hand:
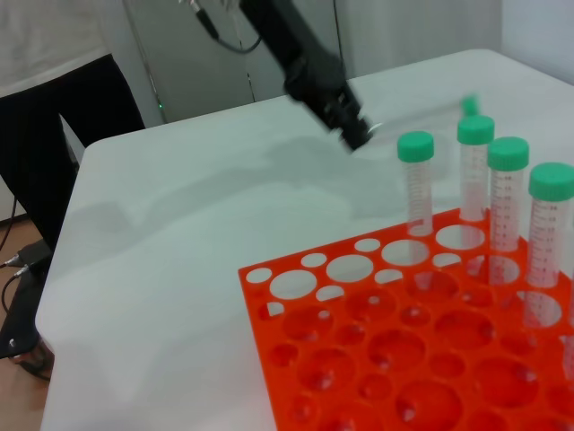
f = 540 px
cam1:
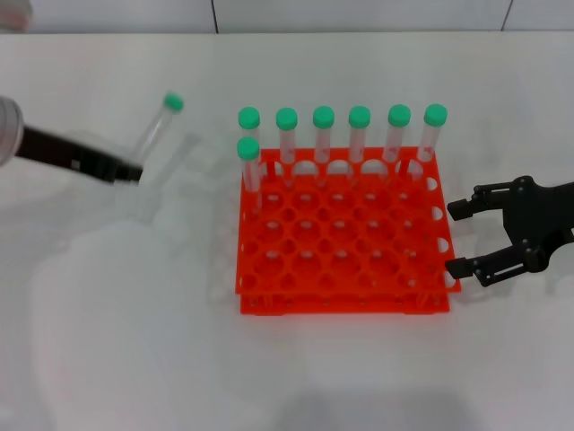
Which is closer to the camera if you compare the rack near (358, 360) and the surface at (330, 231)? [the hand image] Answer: The rack near (358, 360), I think.
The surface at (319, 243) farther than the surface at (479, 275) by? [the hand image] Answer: About 14.4 cm further away.
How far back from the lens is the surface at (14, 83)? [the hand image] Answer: Approximately 116.2 cm.
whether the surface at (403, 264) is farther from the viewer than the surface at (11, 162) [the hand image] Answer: No
